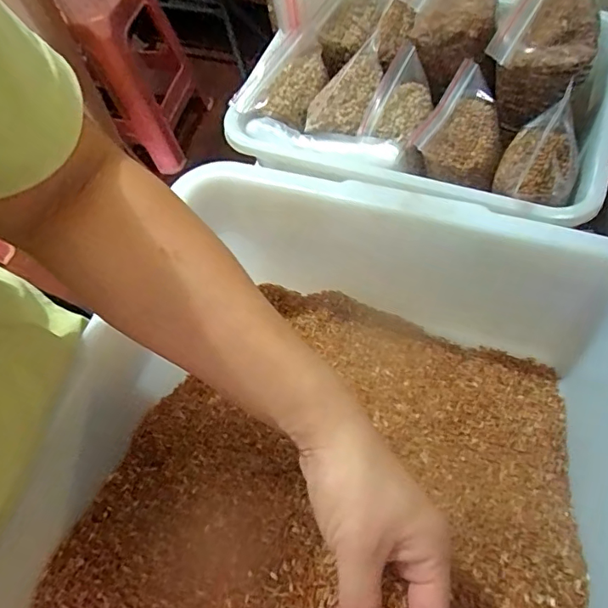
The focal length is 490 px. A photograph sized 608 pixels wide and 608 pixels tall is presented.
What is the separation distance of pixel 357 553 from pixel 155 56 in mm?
1560

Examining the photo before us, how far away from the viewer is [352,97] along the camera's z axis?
526 mm

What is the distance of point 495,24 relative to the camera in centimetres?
50.3

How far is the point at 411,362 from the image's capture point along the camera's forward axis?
469mm

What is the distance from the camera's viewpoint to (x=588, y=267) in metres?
0.375

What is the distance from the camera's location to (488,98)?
20.52 inches

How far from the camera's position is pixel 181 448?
413mm

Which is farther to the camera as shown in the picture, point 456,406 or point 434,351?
point 434,351

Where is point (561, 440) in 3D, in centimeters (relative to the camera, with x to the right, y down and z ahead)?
(23.3, 12.3, 41.9)

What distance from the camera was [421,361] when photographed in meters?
0.473

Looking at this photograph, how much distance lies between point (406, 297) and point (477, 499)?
216 millimetres

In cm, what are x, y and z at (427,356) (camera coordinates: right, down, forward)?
(12.5, 5.2, 48.3)

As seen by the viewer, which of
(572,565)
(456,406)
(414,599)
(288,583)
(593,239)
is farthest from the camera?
(456,406)

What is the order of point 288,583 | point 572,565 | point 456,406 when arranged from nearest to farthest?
point 288,583, point 572,565, point 456,406

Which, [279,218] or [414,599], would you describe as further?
[279,218]

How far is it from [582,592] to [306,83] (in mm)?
541

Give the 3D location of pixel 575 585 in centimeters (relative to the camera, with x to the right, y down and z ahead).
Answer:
(18.5, 19.1, 31.2)

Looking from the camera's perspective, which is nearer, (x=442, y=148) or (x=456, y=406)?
(x=456, y=406)

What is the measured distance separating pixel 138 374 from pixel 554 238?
0.361 m

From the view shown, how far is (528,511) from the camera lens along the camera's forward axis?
1.142 feet

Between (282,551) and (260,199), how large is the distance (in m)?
0.291

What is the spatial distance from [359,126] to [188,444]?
354 mm

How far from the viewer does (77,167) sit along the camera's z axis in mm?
275
